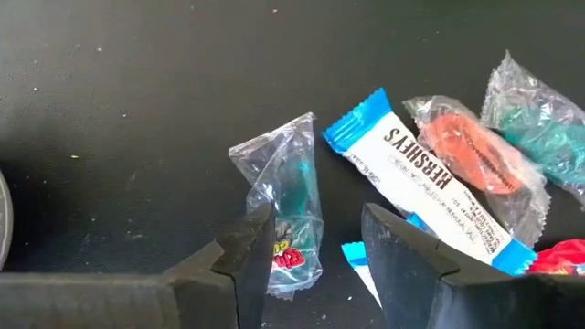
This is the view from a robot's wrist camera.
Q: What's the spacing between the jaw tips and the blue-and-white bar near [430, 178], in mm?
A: The gap is 45 mm.
